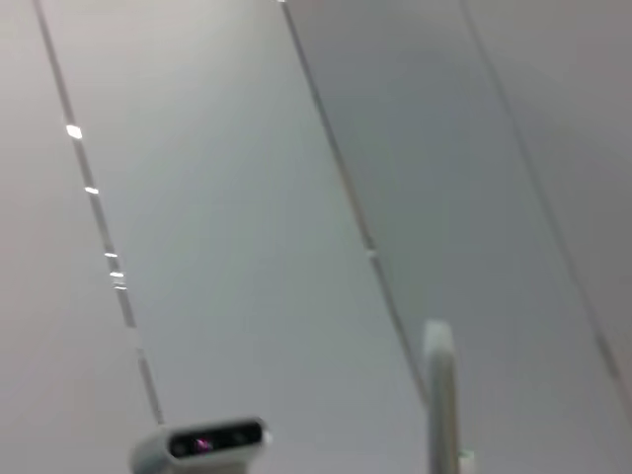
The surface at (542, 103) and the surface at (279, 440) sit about 601 mm from each other.
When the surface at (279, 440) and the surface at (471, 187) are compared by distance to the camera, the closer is the surface at (471, 187).
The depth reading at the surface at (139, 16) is 994 mm.
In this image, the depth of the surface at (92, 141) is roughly 922 mm.
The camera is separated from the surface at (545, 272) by 682 mm.
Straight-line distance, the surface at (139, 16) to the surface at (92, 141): 236 mm.
